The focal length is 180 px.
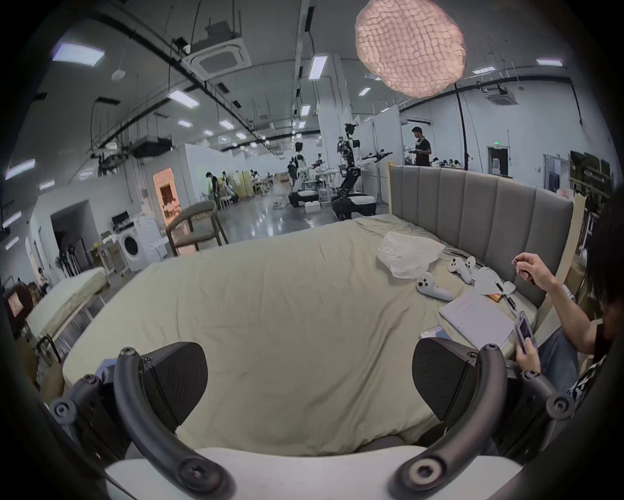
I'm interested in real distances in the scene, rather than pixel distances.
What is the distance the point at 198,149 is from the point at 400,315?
28.377 ft

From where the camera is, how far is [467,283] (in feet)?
1.612

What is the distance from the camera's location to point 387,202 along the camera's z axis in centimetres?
340.5

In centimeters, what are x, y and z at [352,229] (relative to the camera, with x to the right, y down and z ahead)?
(23.9, -12.3, 109.2)

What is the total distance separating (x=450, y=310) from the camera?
415 millimetres

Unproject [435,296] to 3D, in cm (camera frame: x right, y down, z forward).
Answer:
(38.3, 14.3, 48.1)

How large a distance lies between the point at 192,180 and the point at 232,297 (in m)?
7.478

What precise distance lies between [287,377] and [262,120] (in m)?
9.223

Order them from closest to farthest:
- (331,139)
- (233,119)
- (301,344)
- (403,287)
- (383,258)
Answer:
1. (301,344)
2. (403,287)
3. (383,258)
4. (331,139)
5. (233,119)

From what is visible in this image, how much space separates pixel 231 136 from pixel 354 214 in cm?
717.8

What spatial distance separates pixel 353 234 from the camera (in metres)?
1.024

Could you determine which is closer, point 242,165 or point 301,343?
point 301,343

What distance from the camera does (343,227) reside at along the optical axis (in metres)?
1.156

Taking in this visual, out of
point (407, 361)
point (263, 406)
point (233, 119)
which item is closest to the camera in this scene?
point (263, 406)

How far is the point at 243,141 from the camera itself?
6.901 meters

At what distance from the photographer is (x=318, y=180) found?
4827 mm

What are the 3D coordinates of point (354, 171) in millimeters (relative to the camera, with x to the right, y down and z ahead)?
(662, -1239, 2675)

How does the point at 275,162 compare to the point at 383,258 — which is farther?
the point at 275,162

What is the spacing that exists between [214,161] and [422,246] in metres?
8.523

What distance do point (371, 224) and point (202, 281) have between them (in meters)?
1.008

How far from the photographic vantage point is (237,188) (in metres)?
6.914

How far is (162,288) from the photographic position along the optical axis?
2.445 feet

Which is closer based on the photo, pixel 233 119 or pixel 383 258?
pixel 383 258
